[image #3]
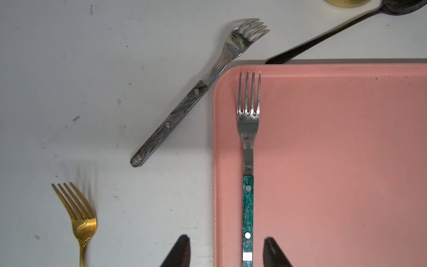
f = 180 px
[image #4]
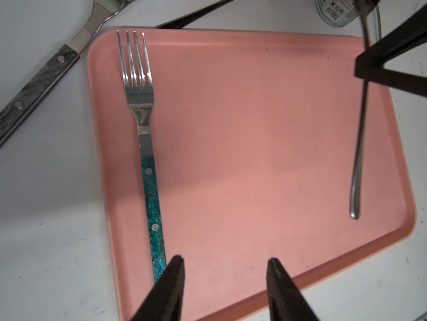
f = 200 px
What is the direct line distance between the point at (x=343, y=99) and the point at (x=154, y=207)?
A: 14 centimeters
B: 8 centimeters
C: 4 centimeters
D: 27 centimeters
D: 27 centimeters
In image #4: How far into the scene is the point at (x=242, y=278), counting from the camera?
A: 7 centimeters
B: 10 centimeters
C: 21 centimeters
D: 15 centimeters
C: 21 centimeters
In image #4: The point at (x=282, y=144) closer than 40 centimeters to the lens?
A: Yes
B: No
A: Yes
